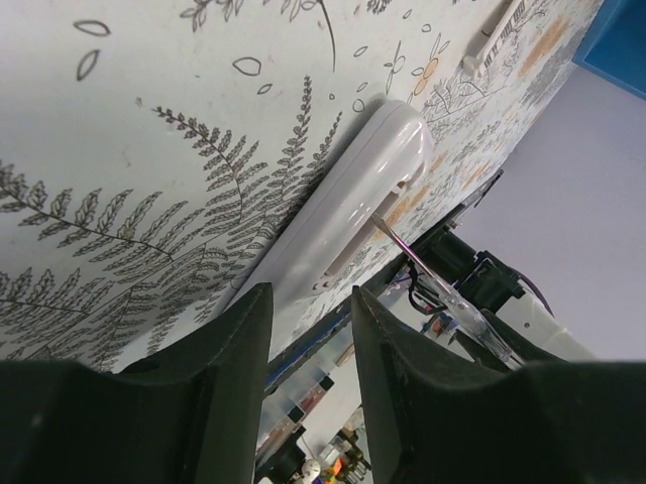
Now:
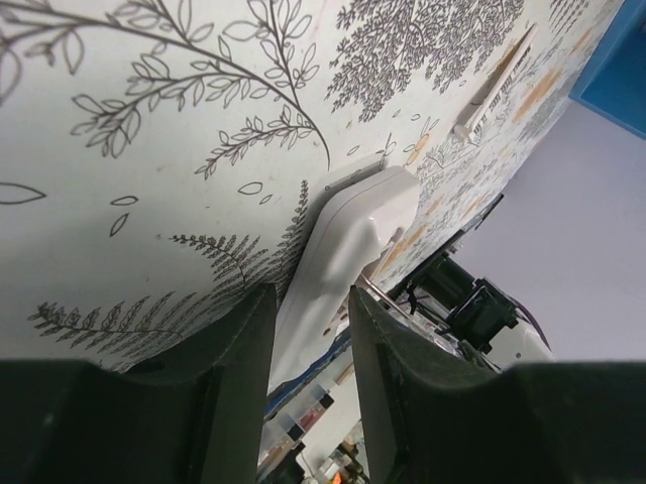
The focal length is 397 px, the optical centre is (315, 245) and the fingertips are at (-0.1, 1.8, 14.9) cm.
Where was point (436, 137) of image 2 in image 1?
[445, 66]
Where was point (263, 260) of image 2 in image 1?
[263, 178]
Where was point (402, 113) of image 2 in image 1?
[413, 16]
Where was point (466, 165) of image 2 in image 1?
[472, 118]
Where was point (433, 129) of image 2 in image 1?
[443, 54]
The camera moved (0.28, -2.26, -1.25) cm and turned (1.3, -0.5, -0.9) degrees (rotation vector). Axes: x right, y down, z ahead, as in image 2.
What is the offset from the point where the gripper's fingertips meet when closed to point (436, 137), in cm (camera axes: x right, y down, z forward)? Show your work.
In image 1: (445, 66)
Lens distortion: small
Corrected for the turn = (445, 66) rotated by (-1.3, 0.5, 0.9) degrees = (450, 78)
Parallax in y = 78 - 137 = -59 px
Pixels from centre = 78 - 245 = -167 px
Depth = (focal length * move down - pixels from centre * move ahead) / parallax = (397 * (-2.26) - (-167) * (-1.25)) / (-59) = (-897.22 - 208.75) / (-59) = -1105.97 / (-59) = 18.7 cm
Right of the camera = (x - centre x) * depth / focal length = (436 - 315) * 18.7 / 397 = 5.7 cm
Down from the camera = (y - centre y) * depth / focal length = (137 - 245) * 18.7 / 397 = -5.1 cm
Offset = (right, down, depth) - fingertips = (5.7, -5.1, 18.7) - (-0.1, 1.8, 14.9) = (5.8, -6.9, 3.8) cm
Would closing now pinch that exact spot? no
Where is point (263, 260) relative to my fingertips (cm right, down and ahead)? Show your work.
In image 1: (263, 178)
Lens distortion: small
Corrected for the turn = (263, 178) rotated by (-1.3, 0.5, 0.9) degrees = (268, 187)
Parallax in y = 187 - 260 = -73 px
Pixels from centre = 187 - 245 = -58 px
Depth = (focal length * move down - pixels from centre * move ahead) / parallax = (397 * (-2.26) - (-58) * (-1.25)) / (-73) = (-897.22 - 72.5) / (-73) = -969.72 / (-73) = 13.3 cm
Right of the camera = (x - centre x) * depth / focal length = (263 - 315) * 13.3 / 397 = -1.7 cm
Down from the camera = (y - centre y) * depth / focal length = (260 - 245) * 13.3 / 397 = 0.5 cm
Offset = (right, down, depth) - fingertips = (-1.7, 0.5, 13.3) - (-0.1, 1.8, 14.9) = (-1.6, -1.3, -1.6) cm
Would closing now pinch that exact spot? no
